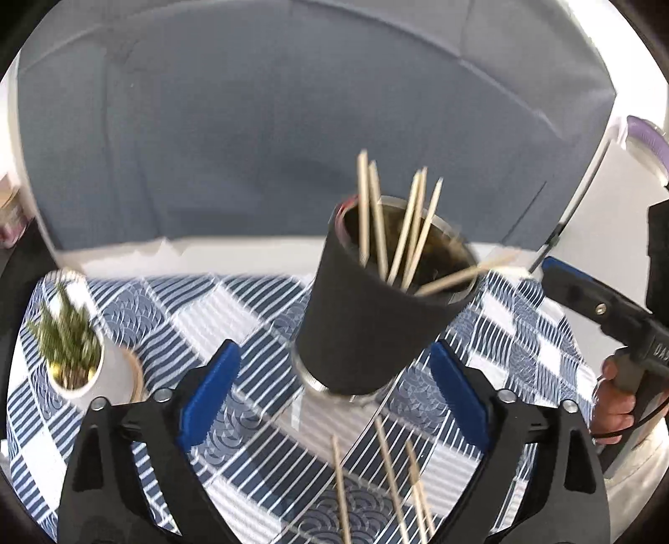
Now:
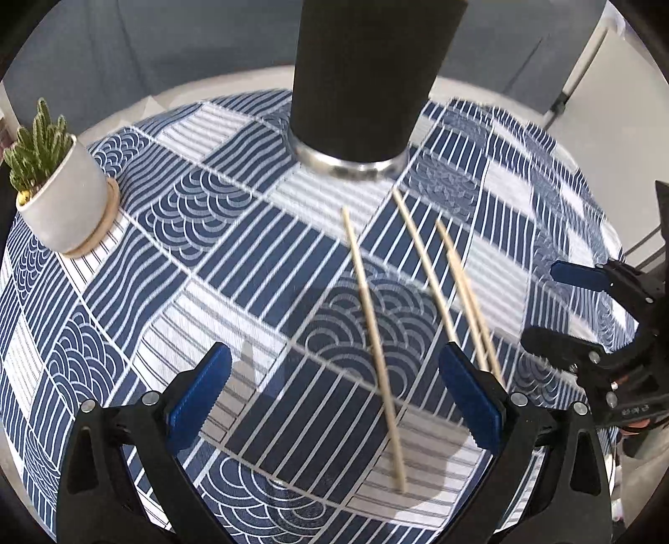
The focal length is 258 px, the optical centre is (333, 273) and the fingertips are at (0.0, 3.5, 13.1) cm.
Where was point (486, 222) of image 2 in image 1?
[451, 430]
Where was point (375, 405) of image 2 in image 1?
out of view
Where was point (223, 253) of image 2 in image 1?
[240, 464]
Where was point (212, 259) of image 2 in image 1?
[232, 466]
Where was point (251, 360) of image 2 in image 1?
[262, 533]
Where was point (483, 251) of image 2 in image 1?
[441, 456]
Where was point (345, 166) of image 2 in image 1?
[339, 398]
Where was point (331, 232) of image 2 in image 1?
[322, 456]
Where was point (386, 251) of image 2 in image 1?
[361, 469]
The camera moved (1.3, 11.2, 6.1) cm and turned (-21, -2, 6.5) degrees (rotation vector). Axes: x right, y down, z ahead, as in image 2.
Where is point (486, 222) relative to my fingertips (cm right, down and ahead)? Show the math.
Same point in image 1: (451, 430)
Lens distortion: too large to triangulate
Estimated depth ≈ 20.3 cm
Right of the camera ≈ 14.0 cm
Down from the camera ≈ -4.6 cm
Offset = (right, down, depth) - fingertips = (14.0, -4.6, 20.3) - (0.0, 3.5, 13.1) = (14.0, -8.1, 7.2) cm
Would closing now pinch that exact spot? no
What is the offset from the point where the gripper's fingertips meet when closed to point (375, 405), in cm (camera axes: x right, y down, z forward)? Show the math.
Same point in image 1: out of view, so can't triangulate
Estimated depth ≈ 13.0 cm
Right of the camera ≈ 2.3 cm
Down from the camera ≈ 7.4 cm
Offset = (right, down, depth) - fingertips = (2.3, 7.4, 13.0) - (0.0, 3.5, 13.1) = (2.3, 3.9, -0.1) cm
Would closing now pinch that exact spot? no
